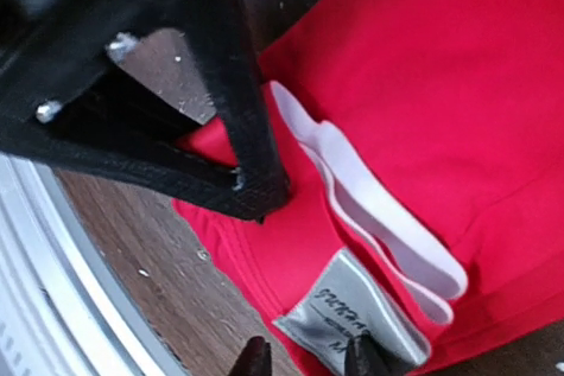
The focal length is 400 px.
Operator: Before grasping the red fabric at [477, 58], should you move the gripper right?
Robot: yep
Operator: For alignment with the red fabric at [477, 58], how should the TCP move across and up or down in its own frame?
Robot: 41mm to the right; 69mm up
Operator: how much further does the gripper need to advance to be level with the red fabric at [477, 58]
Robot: about 29mm
